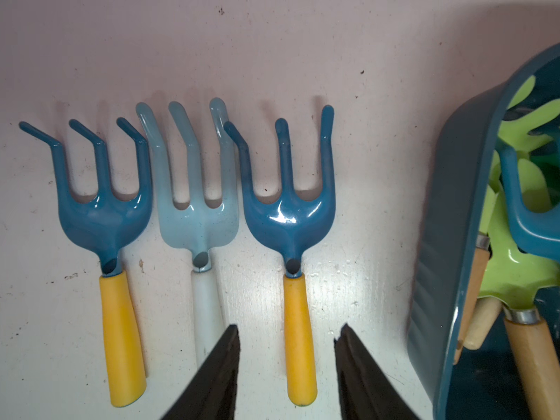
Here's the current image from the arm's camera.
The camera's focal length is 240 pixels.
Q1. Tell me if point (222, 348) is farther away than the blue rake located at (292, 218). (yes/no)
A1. No.

